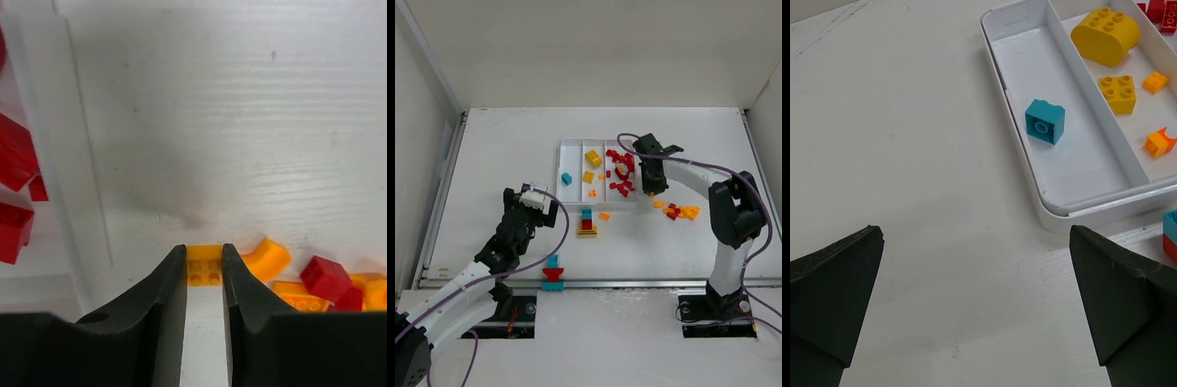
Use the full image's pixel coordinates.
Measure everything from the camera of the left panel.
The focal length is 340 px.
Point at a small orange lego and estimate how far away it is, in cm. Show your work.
Position in the image: (205, 264)
Endpoints: (204, 245), (204, 286)
Size in pixels = 286 - 245 = 41 px
Actual size ≈ 1.8 cm
Depth = focal length * actual size / size in pixels = 340 * 1.8 / 41 = 14.9 cm
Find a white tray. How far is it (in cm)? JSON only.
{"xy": [72, 215], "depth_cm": 14.8}
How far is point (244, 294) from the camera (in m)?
0.09
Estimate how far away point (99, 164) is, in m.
0.15
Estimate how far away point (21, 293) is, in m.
0.17
